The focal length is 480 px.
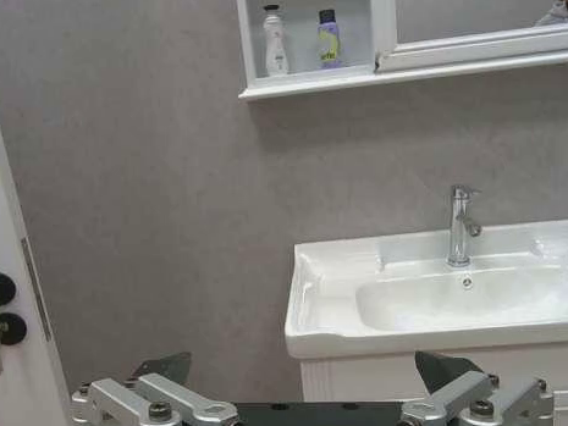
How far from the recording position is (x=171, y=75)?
117.1cm

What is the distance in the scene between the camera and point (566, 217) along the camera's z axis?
1177 millimetres

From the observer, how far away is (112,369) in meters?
1.34

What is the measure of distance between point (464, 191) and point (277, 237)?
0.46 m

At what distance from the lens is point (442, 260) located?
1.18m

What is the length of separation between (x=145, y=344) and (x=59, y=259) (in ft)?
1.09

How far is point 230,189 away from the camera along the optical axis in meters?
1.22

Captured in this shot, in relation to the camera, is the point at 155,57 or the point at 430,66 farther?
the point at 155,57

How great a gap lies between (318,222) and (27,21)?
85.2cm

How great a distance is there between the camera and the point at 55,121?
1.21 meters

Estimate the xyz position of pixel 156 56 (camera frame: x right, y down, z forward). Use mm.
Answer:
(-303, -371, 1166)

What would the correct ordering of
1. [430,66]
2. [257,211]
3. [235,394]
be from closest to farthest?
[430,66], [257,211], [235,394]

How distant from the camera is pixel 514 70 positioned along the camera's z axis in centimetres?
110.2

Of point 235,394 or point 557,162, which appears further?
point 235,394

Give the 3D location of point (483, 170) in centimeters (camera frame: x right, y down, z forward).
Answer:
(48.0, -10.2, 116.7)

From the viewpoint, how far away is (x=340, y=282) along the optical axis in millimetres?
1121

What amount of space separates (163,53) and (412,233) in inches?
29.46
